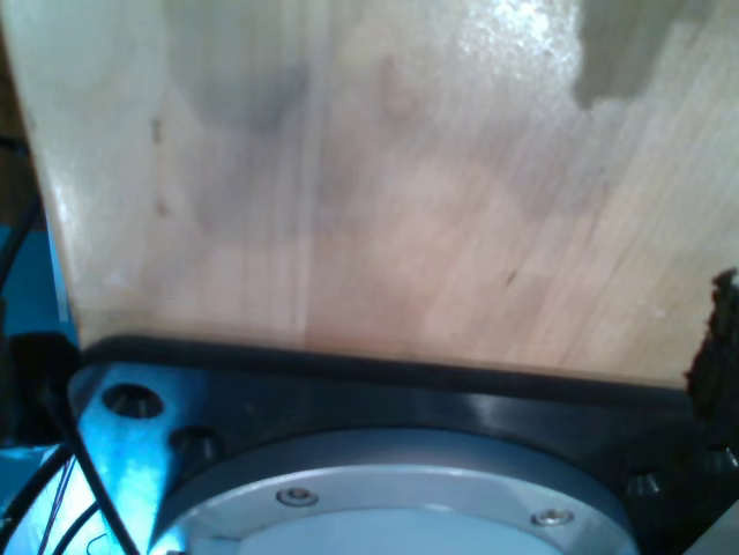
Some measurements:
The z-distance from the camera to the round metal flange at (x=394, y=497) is 14 centimetres.
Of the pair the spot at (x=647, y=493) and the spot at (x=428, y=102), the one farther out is the spot at (x=647, y=493).
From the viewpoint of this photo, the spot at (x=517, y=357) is 13 centimetres away.
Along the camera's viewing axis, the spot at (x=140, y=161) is 10 centimetres out.
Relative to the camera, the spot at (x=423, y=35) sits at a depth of 9 centimetres.
